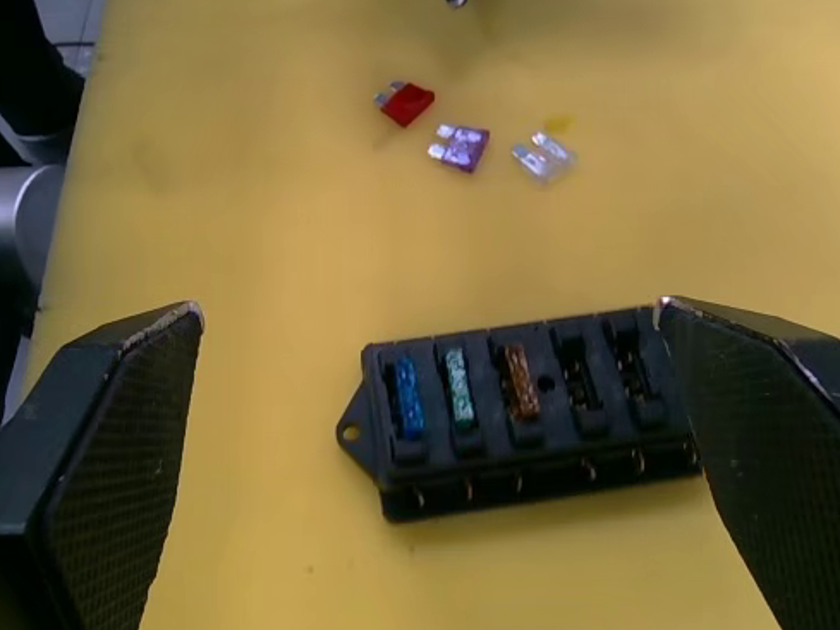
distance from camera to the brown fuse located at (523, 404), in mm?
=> Approximately 170 mm.
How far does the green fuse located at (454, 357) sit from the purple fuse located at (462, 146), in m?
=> 0.097 m or so.
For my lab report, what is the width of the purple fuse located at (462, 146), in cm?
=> 1.8 cm
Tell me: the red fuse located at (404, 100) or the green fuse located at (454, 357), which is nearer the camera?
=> The green fuse is nearer the lens.
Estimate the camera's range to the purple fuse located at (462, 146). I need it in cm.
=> Looks like 24.4 cm.
